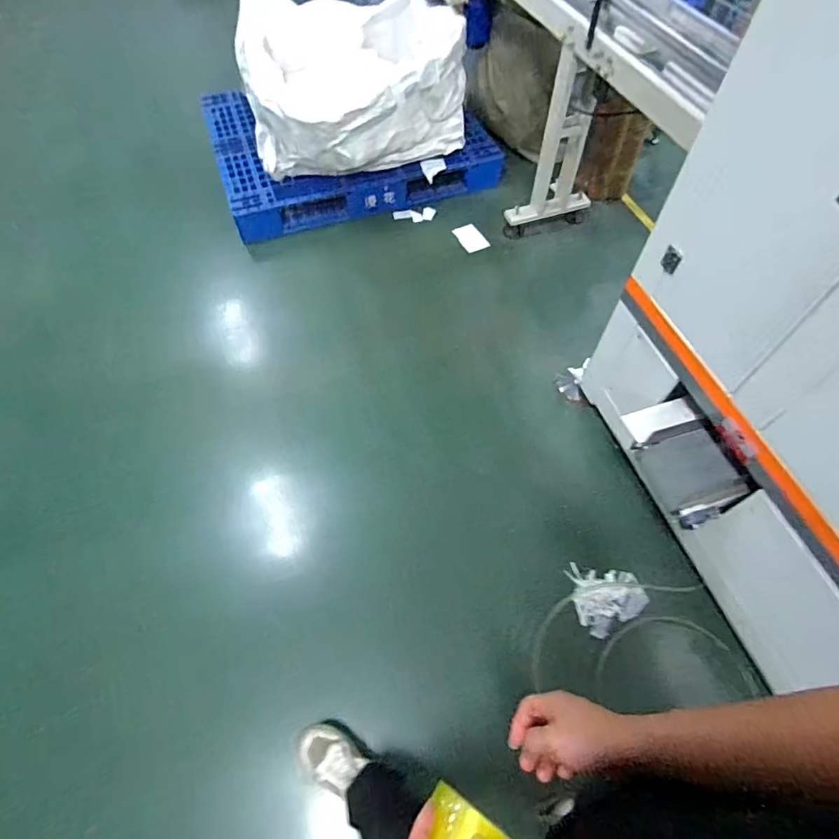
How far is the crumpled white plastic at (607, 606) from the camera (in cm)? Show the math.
Opposite edges: (571, 601), (650, 601)
Real size: about 22.8 cm
Size in pixels = 650 - 571 = 79 px
Focal length: about 490 px
Distance = focal length * real size / size in pixels = 490 * 22.8 / 79 = 141.4 cm
